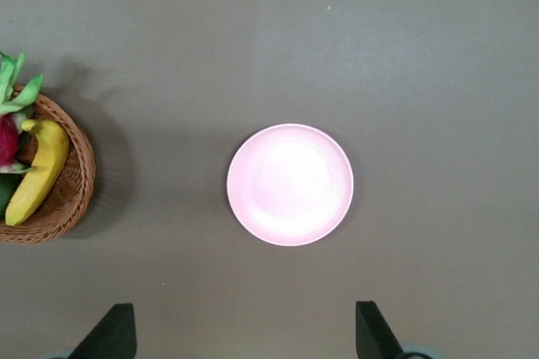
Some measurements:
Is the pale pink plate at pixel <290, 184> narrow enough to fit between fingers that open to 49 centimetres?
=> yep
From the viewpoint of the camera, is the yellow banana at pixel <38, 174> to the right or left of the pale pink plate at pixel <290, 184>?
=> left
